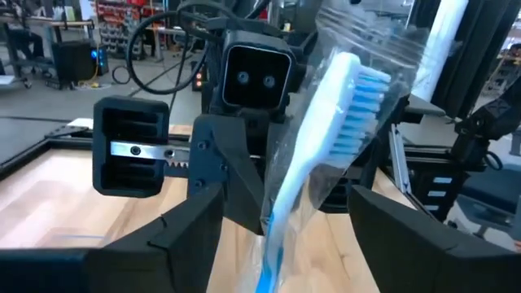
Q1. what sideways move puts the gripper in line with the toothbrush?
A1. Right by 14 mm

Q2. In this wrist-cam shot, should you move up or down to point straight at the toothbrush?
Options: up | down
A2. up

